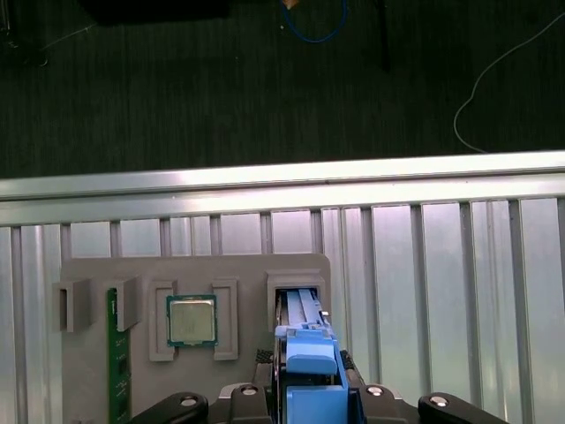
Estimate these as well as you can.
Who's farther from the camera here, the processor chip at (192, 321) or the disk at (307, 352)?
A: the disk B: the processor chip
B

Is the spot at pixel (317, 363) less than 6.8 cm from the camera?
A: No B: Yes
A

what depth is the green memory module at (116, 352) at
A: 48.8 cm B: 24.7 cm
B

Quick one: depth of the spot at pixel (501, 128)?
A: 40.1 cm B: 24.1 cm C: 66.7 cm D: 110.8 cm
D

